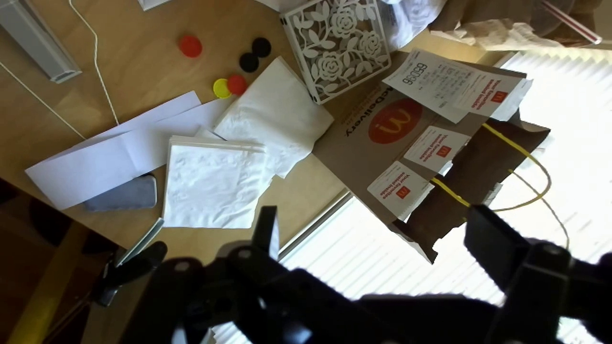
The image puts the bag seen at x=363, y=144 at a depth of 57.4 centimeters.
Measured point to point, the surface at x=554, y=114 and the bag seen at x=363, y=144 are 40.2 centimeters apart.
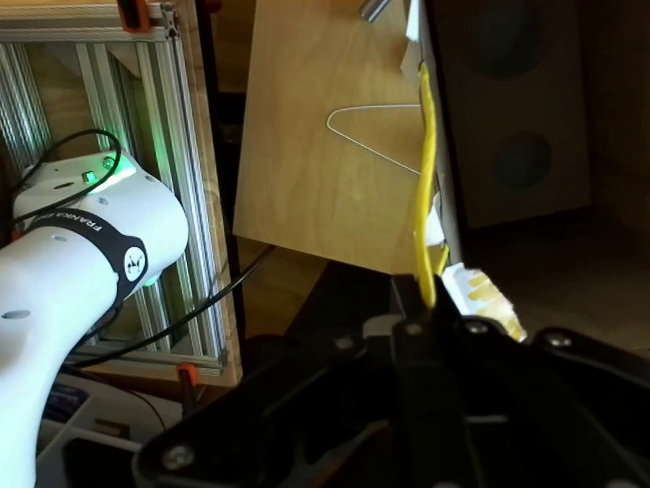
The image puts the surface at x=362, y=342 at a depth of 12.2 centimeters.
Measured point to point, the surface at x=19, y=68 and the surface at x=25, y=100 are 3.8 centimeters apart.
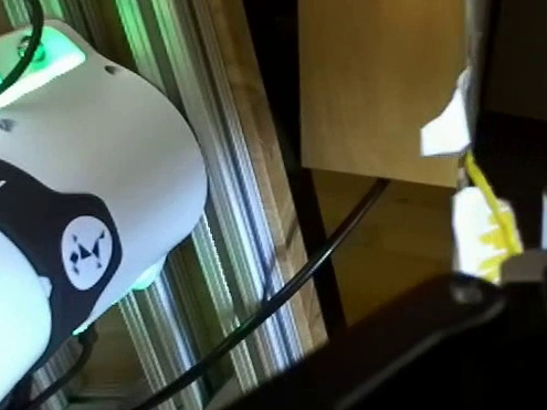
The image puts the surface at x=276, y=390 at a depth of 10.4 centimeters.
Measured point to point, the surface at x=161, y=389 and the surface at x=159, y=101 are 21.2 centimeters apart.
